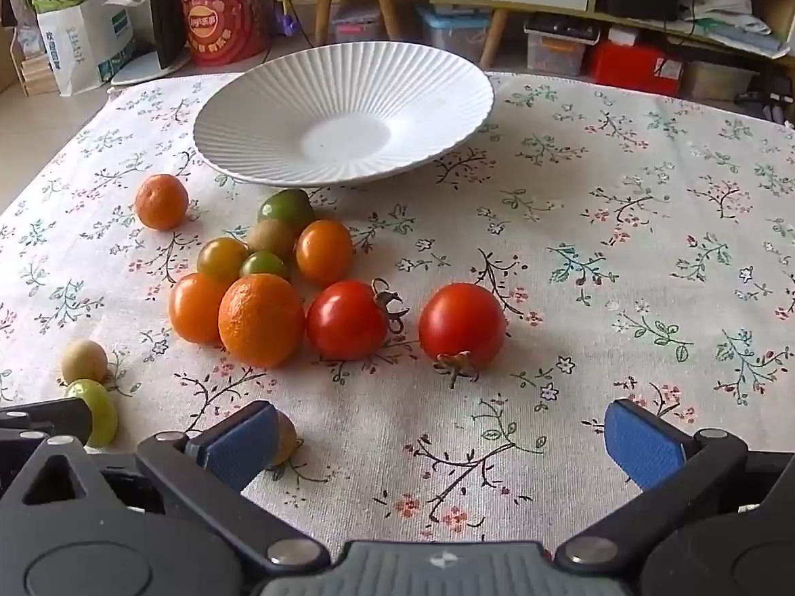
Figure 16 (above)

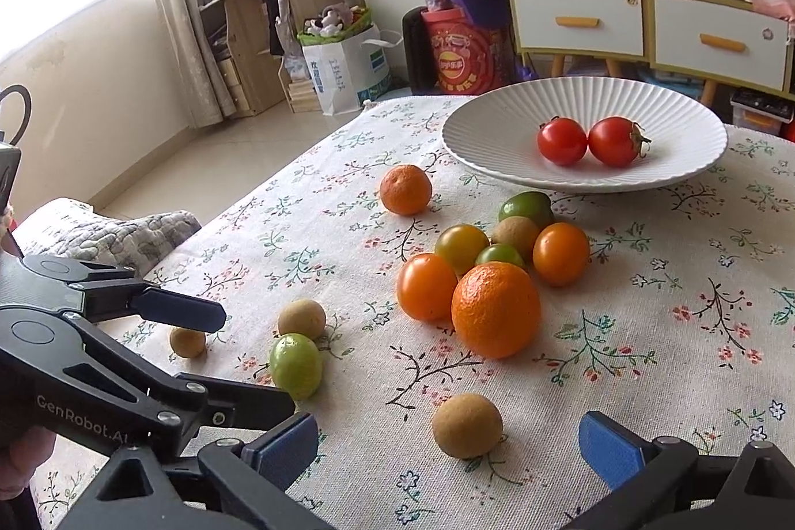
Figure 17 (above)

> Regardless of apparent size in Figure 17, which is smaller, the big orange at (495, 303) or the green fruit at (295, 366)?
The green fruit
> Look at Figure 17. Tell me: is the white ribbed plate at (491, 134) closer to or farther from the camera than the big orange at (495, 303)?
Farther
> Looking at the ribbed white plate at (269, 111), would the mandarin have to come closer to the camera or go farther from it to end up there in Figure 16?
Farther
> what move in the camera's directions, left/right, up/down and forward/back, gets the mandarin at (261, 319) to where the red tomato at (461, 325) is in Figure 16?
8.4 centimeters to the right, 0.2 centimeters down, 0.8 centimeters forward
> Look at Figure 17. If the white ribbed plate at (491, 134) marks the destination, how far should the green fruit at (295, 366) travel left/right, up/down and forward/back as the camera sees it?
10.4 centimeters to the right, 16.2 centimeters up, 11.6 centimeters forward
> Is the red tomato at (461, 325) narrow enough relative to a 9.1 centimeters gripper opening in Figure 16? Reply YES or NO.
YES
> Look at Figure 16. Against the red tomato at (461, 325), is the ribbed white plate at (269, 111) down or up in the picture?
Up
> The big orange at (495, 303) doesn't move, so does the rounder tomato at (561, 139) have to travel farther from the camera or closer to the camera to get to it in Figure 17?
Closer
